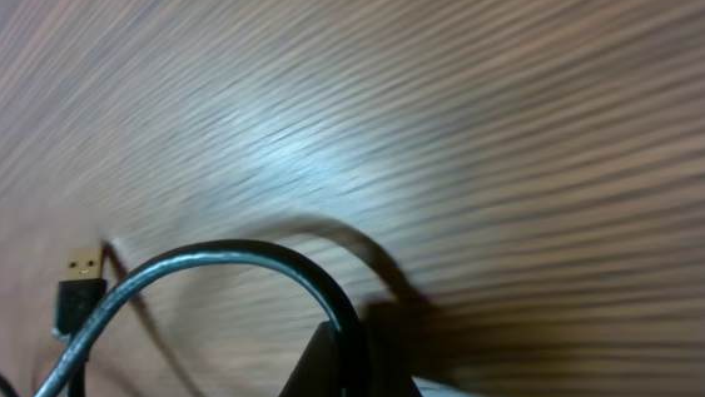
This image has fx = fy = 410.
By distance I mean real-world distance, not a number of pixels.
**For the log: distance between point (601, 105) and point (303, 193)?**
0.064 m

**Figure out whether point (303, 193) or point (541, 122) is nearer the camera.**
point (541, 122)

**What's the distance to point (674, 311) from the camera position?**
0.065 m

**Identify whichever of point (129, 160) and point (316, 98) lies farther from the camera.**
point (129, 160)

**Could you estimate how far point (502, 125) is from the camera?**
0.072 m

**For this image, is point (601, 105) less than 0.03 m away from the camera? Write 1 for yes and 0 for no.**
0

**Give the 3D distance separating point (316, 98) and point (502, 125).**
0.041 m

